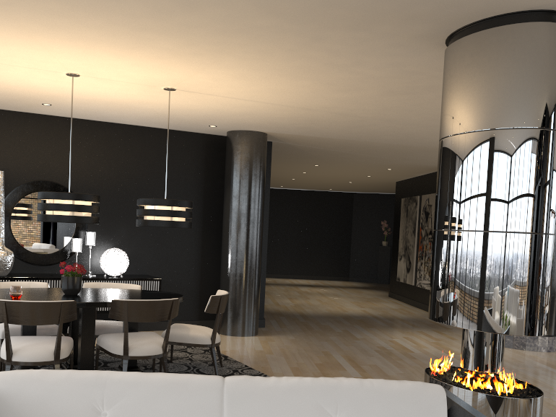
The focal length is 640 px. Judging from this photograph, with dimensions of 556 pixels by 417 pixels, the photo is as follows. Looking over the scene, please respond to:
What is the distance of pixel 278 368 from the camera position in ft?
21.5

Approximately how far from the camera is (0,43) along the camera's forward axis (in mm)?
4860

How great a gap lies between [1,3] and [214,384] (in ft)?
9.19

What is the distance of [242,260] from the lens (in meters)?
8.43

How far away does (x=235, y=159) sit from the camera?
335 inches

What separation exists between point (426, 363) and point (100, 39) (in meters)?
4.94

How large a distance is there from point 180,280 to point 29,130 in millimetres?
2719

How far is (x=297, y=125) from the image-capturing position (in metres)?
7.92

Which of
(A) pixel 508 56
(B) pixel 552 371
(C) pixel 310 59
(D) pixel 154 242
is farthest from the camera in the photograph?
(D) pixel 154 242

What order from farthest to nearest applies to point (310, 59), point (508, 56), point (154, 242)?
point (154, 242)
point (310, 59)
point (508, 56)

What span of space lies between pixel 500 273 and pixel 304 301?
376 inches

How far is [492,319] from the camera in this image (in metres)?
3.71

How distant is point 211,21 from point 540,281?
2550mm

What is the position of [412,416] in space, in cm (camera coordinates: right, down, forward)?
(57, 88, 264)

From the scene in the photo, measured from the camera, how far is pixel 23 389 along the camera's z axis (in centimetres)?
250

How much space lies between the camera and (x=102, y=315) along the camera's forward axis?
8201 mm

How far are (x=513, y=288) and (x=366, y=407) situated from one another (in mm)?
1477

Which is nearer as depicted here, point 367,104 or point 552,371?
point 367,104

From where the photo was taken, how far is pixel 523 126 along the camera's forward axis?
3.71 m

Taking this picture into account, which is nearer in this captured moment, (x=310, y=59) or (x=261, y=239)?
(x=310, y=59)

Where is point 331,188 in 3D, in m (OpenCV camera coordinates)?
(1.54, -0.56, 18.52)

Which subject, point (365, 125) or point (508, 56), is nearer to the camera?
point (508, 56)

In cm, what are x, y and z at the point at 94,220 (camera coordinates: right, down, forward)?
(-163, 11, 563)
